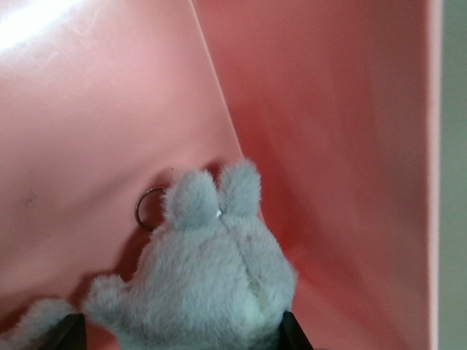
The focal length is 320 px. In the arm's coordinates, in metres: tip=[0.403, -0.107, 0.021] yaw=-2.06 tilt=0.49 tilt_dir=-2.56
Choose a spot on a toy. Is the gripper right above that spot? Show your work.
Toy: pixel (208, 282)
Where the gripper would land: (180, 318)
Gap right in the picture: about 0.001 m
Gap up in the picture: about 0.039 m
Picture right, in the arm's axes = (cos(yaw), sin(yaw)) = (cos(-2.06), sin(-2.06)) = (-0.470, -0.883)
Picture up, in the arm's axes = (-sin(yaw), cos(yaw)) = (0.883, -0.470)
Move = gap right * picture right + gap up * picture up = 0.001 * (-0.470, -0.883) + 0.039 * (0.883, -0.470) = (0.034, -0.019) m
Goal = tip + move = (0.403, -0.107) + (0.034, -0.019) = (0.437, -0.126) m
Length of the move = sqrt(0.034^2 + (-0.019)^2) = 0.039 m
Lined up (within 0.02 m)? 0.039 >= 0.02, so no
